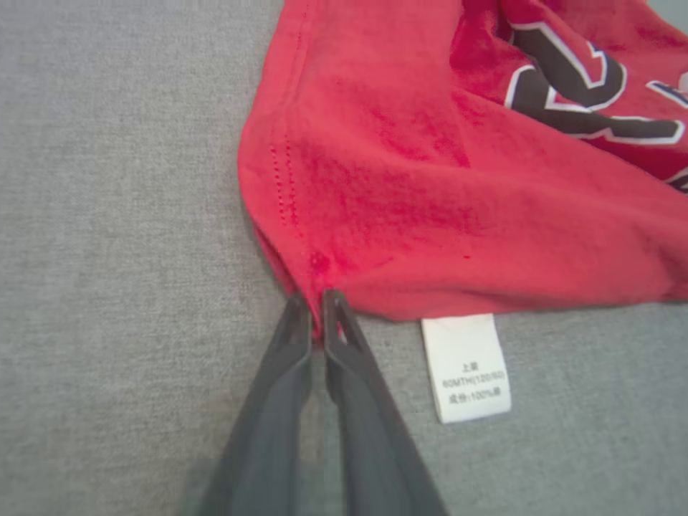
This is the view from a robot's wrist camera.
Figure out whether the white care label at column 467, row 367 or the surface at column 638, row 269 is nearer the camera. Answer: the white care label at column 467, row 367
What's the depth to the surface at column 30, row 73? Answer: 12.3 centimeters
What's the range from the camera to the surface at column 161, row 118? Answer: 12.7 centimeters
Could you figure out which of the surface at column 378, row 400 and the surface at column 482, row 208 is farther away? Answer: the surface at column 482, row 208
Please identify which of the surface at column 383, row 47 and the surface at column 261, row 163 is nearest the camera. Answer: the surface at column 261, row 163
